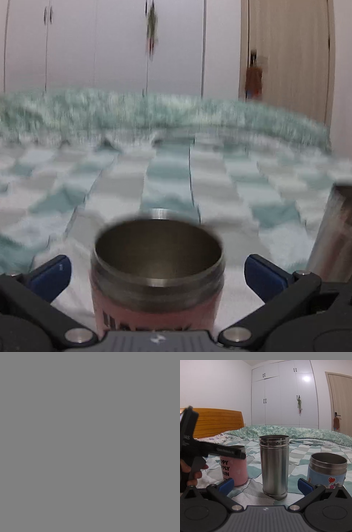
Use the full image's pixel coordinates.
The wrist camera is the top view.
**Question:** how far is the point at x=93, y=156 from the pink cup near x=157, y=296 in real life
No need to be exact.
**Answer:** about 69 centimeters

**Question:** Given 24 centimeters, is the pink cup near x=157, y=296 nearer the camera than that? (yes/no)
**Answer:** yes

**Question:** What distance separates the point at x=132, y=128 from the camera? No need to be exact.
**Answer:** about 96 centimeters

